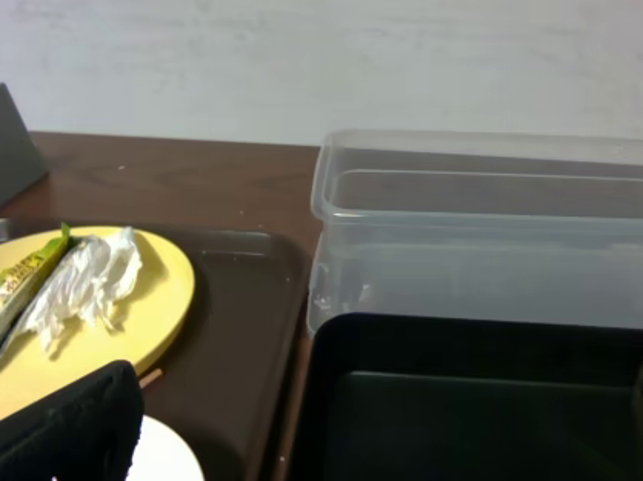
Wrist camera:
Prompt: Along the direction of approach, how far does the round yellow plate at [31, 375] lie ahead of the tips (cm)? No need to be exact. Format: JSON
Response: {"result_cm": 16}

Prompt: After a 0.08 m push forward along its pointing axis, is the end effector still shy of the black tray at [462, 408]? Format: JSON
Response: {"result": true}

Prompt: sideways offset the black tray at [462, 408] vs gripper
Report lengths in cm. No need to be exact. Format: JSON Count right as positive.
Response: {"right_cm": 5}

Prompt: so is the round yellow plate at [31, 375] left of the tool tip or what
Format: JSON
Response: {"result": true}

